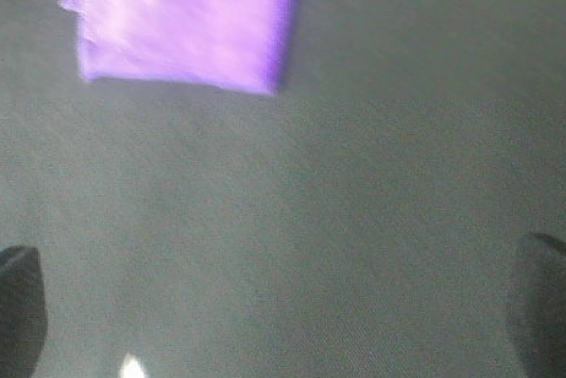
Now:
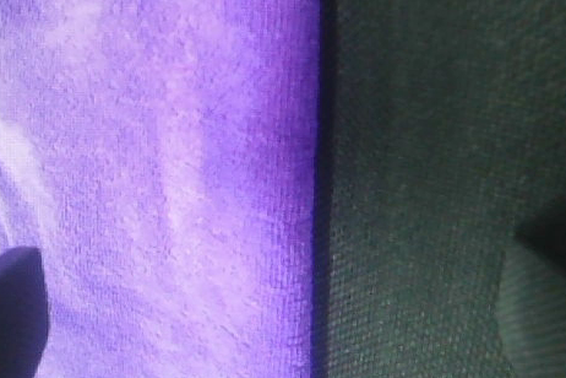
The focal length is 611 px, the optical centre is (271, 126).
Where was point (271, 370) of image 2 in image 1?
[282, 18]
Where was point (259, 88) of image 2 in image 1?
out of view
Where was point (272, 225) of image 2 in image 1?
out of view
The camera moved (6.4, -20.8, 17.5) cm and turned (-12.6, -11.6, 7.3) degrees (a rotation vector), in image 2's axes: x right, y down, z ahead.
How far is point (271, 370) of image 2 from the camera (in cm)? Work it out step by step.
In image 1: (282, 18)
Lens distortion: small
With the camera's turn undone = (282, 18) rotated by (12.6, 11.6, -7.3) degrees = (389, -142)
Shift in y = -142 − 370 = -512 px
Pixels from centre = -142 − 126 = -268 px
Depth = (focal length × move down − pixels from centre × move ahead) / shift = (611 × (-20.8) − (-268) × 17.5) / (-512) = (-12708.8 − (-4690)) / (-512) = -8018.8 / (-512) = 15.7 cm
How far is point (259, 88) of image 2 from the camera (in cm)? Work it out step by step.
In image 1: out of view, so can't triangulate
Depth ≈ 13.7 cm
